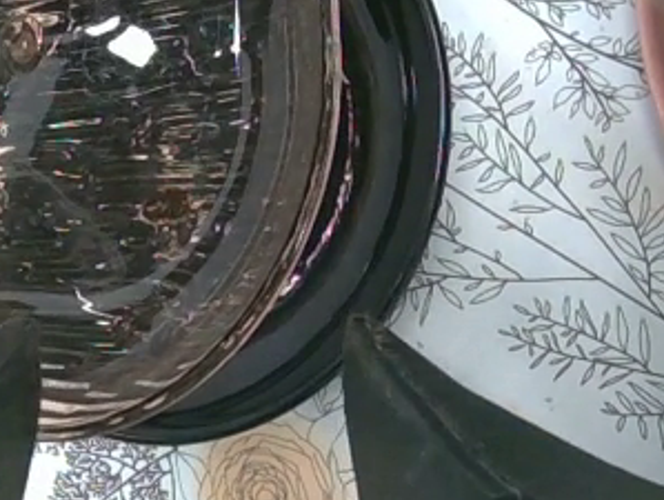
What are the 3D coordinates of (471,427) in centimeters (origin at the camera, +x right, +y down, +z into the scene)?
(1.5, 1.9, 9.8)

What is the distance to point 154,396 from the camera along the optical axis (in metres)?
0.140

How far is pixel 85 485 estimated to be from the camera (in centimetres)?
24.7

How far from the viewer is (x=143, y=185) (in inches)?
5.88

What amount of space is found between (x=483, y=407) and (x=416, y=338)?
114mm

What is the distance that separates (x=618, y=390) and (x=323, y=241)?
2.92 inches

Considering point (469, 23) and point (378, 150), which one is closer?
point (378, 150)

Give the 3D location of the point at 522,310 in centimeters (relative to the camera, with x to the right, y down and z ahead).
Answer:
(4.3, 1.4, 21.2)

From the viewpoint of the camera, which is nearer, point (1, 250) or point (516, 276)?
point (1, 250)

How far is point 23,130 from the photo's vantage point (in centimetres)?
16.2

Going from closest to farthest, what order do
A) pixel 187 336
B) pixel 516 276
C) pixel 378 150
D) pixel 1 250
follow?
pixel 187 336, pixel 1 250, pixel 378 150, pixel 516 276

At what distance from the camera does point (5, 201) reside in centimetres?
16.2

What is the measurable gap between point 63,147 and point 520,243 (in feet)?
0.361

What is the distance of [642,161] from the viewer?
0.206 meters

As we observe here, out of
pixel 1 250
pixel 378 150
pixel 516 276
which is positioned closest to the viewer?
pixel 1 250

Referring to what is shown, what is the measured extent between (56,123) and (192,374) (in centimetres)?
5.7

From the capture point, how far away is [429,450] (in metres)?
0.096

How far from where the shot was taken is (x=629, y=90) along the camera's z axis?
20.8 centimetres

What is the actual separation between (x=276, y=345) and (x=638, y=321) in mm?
80

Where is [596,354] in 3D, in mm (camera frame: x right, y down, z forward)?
(58, 23, 207)

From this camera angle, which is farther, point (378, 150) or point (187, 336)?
point (378, 150)

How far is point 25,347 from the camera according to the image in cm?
13.0

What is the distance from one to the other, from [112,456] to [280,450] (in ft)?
0.172
